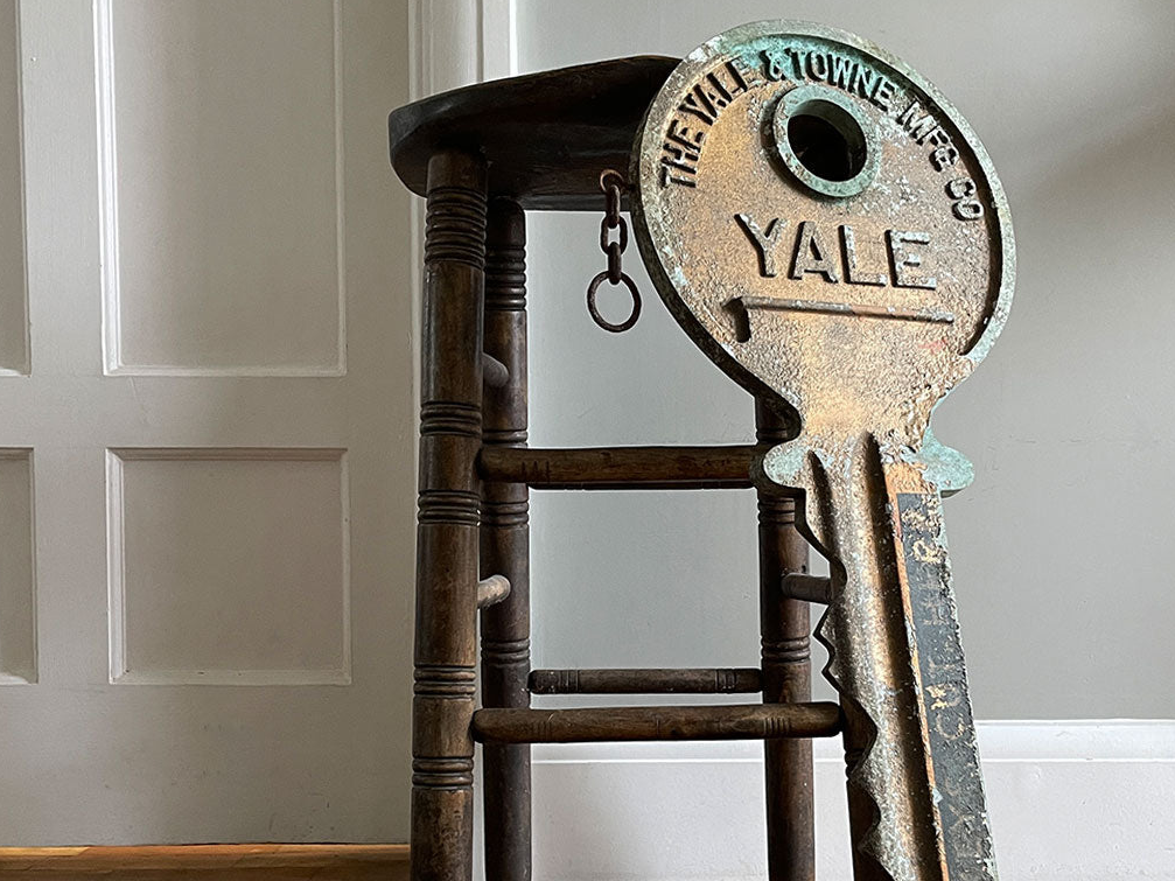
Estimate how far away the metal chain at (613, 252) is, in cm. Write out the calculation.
Edges: (603, 171), (622, 333)
Real size ≈ 14.3 cm
Size in the image = sqrt((622 - 603)^2 + (333 - 171)^2) = 163 px
Focal length ≈ 1400 px
Distance = focal length * real size / size in the image = 1400 * 14.3 / 163 = 122.8 cm
